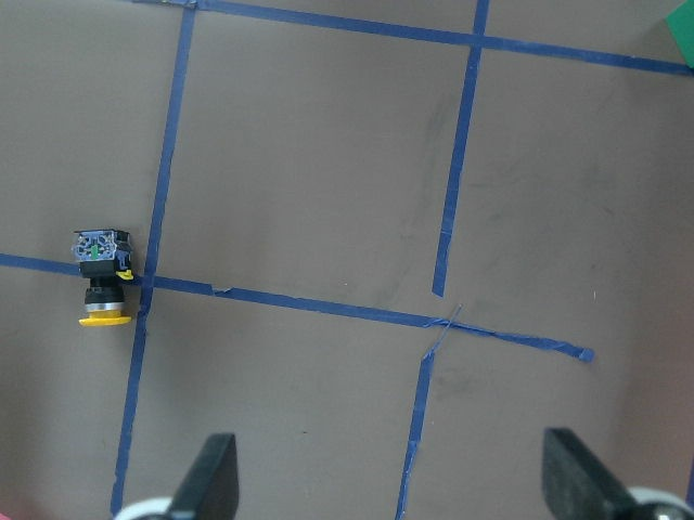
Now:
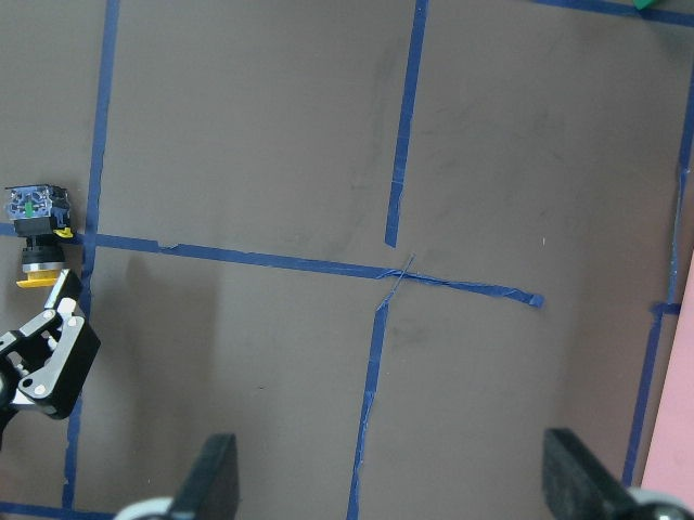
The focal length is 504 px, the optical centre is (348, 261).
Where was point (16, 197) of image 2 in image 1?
[84, 240]
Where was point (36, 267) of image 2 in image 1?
[97, 306]
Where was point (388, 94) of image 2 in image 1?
[439, 148]
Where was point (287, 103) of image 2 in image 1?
[341, 155]
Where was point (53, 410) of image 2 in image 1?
moved
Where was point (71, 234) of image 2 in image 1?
[131, 276]
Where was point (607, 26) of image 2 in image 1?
[658, 83]
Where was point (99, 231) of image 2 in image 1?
[157, 273]
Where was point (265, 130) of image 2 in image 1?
[318, 180]
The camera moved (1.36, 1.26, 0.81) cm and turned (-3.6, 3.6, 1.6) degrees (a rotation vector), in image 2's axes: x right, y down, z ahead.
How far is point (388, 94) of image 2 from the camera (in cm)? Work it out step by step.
In image 1: (439, 148)
Lens distortion: small
With the camera's turn undone = (439, 148) rotated by (3.6, -3.6, -1.6) degrees = (404, 113)
Parallax in y = 113 - 94 = 19 px
Pixels from centre = 113 - 261 = -148 px
Depth = (focal length · move down - pixels from centre · move ahead) / parallax = (504 · 1.26 - (-148) · 0.81) / 19 = (635.04 - (-119.88)) / 19 = 754.92 / 19 = 39.7 cm
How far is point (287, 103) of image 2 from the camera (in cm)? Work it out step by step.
In image 1: (341, 155)
Lens distortion: small
With the camera's turn undone = (341, 155) rotated by (3.6, -3.6, -1.6) degrees = (305, 122)
Parallax in y = 122 - 103 = 19 px
Pixels from centre = 122 - 261 = -139 px
Depth = (focal length · move down - pixels from centre · move ahead) / parallax = (504 · 1.26 - (-139) · 0.81) / 19 = (635.04 - (-112.59)) / 19 = 747.63 / 19 = 39.3 cm
